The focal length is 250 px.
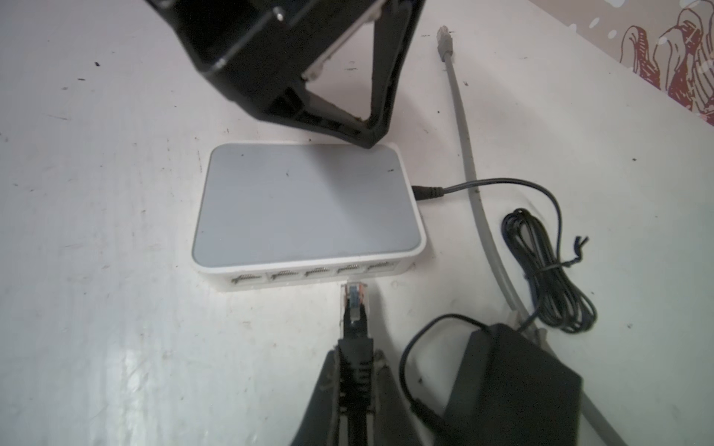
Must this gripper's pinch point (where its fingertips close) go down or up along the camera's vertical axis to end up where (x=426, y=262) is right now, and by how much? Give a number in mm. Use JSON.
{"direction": "up", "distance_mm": 28}

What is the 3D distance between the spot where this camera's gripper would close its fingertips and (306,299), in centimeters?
3.6

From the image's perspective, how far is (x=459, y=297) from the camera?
0.130 metres

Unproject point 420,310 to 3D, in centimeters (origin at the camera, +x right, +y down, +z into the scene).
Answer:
(3.2, 4.2, 12.4)

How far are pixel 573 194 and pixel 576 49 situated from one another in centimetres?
26.8

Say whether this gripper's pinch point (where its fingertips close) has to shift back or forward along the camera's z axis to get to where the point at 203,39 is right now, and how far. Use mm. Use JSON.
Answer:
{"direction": "back", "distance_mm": 34}

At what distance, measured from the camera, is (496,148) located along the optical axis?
19.7cm

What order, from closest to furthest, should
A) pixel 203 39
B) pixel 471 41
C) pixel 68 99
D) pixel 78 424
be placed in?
pixel 203 39 → pixel 78 424 → pixel 68 99 → pixel 471 41

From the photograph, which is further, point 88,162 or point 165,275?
point 88,162

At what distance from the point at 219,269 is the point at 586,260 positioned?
0.204m

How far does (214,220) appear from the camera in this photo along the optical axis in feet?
0.354

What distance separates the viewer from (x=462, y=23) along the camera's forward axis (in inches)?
12.37

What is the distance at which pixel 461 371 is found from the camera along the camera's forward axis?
105 millimetres

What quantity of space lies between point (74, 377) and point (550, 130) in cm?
33.2

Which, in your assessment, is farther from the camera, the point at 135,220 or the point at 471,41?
the point at 471,41

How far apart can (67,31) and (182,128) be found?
0.142 metres

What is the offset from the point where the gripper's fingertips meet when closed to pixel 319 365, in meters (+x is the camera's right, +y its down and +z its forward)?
(-0.014, 0.007, 0.012)

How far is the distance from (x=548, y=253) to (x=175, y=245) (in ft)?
0.632

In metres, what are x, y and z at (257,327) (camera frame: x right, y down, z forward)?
(-0.043, 0.045, 0.110)

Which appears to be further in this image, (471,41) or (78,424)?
(471,41)

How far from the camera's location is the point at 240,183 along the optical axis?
11.9 centimetres

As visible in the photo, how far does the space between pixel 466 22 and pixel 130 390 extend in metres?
0.432

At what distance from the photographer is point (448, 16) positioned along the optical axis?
318 mm

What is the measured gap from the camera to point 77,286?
108 mm

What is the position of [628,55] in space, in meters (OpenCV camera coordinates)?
(0.375, -0.212, 0.344)

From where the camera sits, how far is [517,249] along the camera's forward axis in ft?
0.472

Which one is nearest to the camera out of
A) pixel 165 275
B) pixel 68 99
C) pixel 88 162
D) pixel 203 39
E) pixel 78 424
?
pixel 203 39
